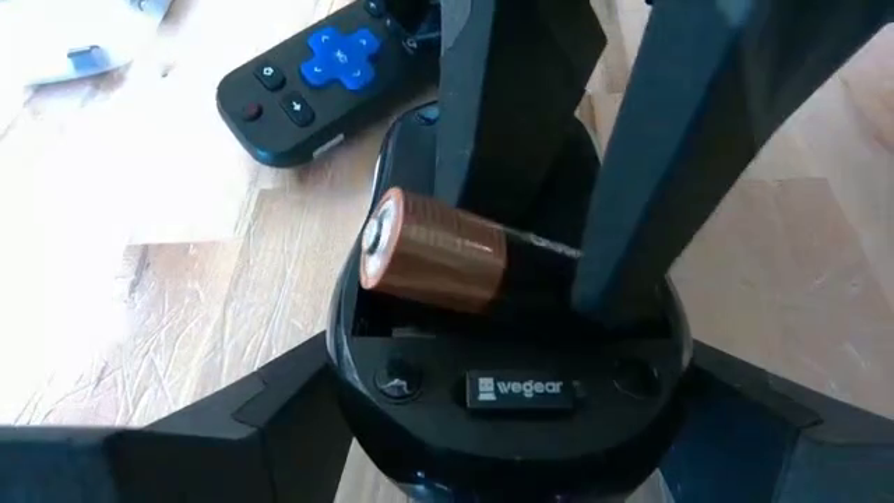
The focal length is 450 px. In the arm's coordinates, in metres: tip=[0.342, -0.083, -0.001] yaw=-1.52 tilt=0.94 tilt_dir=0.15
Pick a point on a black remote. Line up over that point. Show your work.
Black remote: at (314, 84)
Going straight down, the gripper lands at: (492, 334)
Error right in the picture ≈ -0.055 m
Error up in the picture ≈ 0.087 m
Picture right, in the arm's axes = (cos(yaw), sin(yaw)) = (cos(-1.52), sin(-1.52)) = (0.051, -0.999)
Picture up, in the arm's axes = (-sin(yaw), cos(yaw)) = (0.999, 0.051)
Move = error right × picture right + error up × picture up = -0.055 × (0.051, -0.999) + 0.087 × (0.999, 0.051) = (0.084, 0.059) m
Target = tip + move = (0.342, -0.083) + (0.084, 0.059) = (0.426, -0.024) m
Distance to move = √(0.084² + 0.059²) = 0.103 m
Already lined up (within 0.02 m)? 0.103 ≥ 0.02, so no
